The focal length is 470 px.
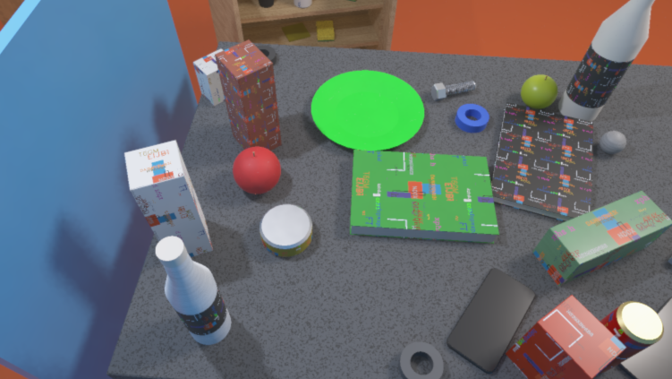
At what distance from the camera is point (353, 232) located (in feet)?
2.59

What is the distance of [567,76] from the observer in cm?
103.8

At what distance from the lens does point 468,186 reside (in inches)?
32.31

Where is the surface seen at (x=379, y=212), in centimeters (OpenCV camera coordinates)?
(7.2, 3.8, 78.5)

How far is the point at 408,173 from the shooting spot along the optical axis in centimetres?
83.5

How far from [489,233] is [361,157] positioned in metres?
0.25

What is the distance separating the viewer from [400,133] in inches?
35.93

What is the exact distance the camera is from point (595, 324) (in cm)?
58.1

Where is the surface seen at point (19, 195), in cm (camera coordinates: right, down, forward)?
(-40.5, 0.8, 59.9)

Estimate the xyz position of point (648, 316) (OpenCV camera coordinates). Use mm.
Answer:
(376, 153, 580)

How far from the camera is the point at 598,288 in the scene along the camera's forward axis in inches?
29.36

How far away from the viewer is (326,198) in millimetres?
836

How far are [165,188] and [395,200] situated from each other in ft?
1.22

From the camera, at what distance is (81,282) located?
2.488 ft

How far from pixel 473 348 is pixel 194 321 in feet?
1.27

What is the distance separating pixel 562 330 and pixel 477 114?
1.612 ft

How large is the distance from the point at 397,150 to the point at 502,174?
7.56 inches

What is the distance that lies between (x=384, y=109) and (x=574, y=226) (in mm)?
415
